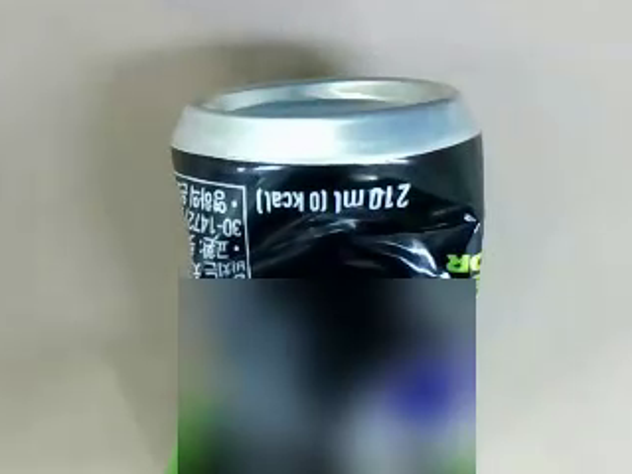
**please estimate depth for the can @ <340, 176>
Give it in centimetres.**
10.5 cm

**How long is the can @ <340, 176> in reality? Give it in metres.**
0.049 m

